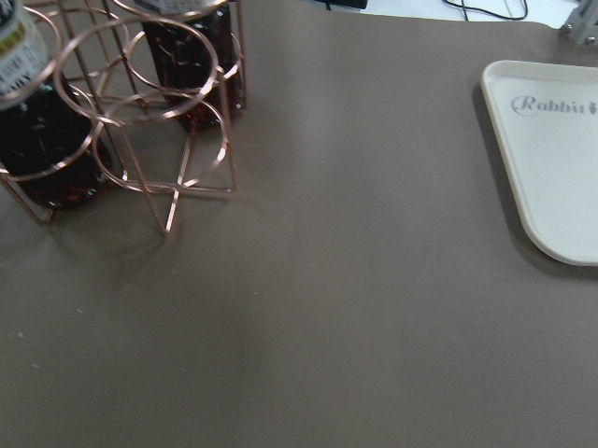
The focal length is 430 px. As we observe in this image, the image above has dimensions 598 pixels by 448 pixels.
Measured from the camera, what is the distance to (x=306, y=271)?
1.020 feet

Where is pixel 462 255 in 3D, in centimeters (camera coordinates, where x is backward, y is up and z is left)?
(-32.7, -2.2, -12.3)

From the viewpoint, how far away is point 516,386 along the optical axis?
0.278 metres

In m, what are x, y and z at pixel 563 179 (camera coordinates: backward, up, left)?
(-0.371, 0.040, -0.226)

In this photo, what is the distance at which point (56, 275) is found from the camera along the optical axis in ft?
0.968

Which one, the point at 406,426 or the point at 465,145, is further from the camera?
the point at 465,145

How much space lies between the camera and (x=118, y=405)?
0.842 ft

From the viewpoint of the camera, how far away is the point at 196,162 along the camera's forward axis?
353 mm

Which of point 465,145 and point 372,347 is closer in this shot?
point 372,347

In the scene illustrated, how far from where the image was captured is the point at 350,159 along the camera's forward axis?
0.368m

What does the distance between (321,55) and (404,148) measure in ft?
0.445

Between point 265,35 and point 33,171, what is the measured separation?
270 mm

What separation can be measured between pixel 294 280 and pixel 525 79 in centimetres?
32.4

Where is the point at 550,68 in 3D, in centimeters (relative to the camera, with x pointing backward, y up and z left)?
(-44.0, 16.1, -25.5)

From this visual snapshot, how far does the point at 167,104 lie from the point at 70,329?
19.6 cm

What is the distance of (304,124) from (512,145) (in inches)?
7.37

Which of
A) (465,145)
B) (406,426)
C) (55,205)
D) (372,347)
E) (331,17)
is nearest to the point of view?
(406,426)

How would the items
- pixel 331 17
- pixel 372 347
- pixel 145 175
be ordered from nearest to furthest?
pixel 372 347 → pixel 145 175 → pixel 331 17

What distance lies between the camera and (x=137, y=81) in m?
0.393

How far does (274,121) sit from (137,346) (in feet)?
0.706

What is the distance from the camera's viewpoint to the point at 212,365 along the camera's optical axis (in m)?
0.273

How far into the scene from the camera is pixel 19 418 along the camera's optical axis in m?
0.249
